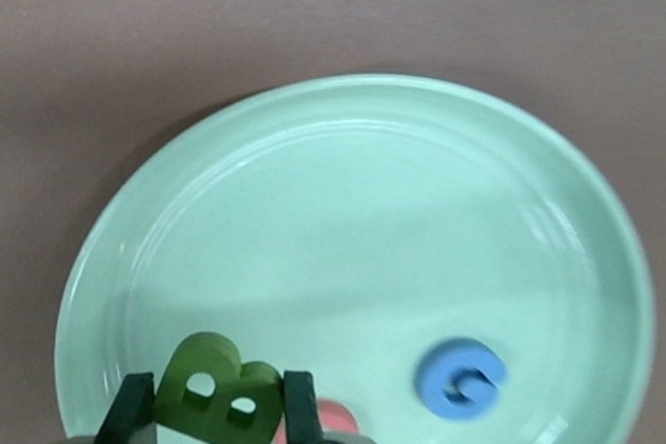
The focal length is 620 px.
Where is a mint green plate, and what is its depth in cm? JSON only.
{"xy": [343, 225], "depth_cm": 21.0}
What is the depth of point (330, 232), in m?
0.211
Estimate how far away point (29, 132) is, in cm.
20.2
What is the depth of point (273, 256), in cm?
21.2
